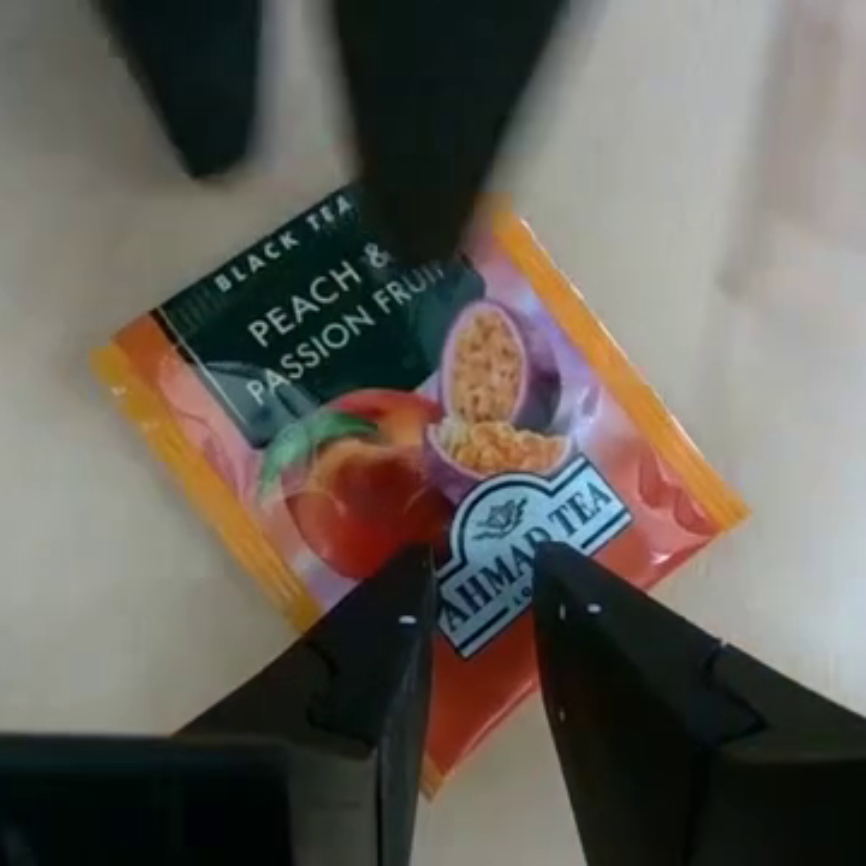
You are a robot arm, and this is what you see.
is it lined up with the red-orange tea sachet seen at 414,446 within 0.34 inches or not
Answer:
No.
